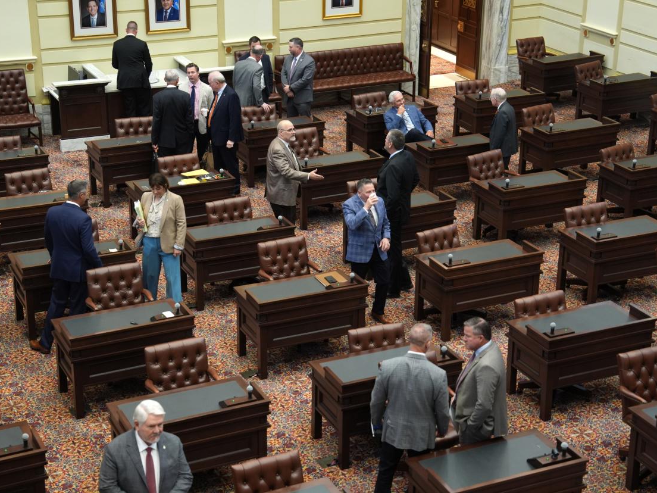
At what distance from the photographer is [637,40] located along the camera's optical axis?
1628 cm

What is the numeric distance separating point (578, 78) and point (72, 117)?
27.4ft

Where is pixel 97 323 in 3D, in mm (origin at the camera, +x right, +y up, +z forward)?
(-2010, -665, 8343)

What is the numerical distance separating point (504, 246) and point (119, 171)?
5333mm

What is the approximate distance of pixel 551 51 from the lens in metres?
18.4

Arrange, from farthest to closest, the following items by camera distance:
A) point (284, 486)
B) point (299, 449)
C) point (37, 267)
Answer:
1. point (37, 267)
2. point (299, 449)
3. point (284, 486)

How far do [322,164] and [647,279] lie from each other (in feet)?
13.5

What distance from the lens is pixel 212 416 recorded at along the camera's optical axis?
23.2 ft

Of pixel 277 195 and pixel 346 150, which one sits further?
pixel 346 150

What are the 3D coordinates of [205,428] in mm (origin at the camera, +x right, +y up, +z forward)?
(-906, -1340, 7074)

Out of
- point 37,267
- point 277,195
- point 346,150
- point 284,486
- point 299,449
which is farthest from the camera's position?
point 346,150

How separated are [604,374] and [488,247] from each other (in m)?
1.99

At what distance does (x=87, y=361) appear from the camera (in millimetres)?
8155

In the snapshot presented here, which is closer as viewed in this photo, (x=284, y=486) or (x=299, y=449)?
(x=284, y=486)

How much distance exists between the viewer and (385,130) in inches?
542

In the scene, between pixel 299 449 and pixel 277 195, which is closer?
pixel 299 449

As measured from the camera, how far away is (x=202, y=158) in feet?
44.4

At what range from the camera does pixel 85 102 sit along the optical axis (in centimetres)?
1448

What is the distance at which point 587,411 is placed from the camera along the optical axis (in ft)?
27.7

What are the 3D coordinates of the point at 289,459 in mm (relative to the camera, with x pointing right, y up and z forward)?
(-258, -1412, 6351)

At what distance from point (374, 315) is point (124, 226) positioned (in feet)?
12.6

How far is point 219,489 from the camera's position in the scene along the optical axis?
728cm

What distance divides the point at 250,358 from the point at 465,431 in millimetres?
3068
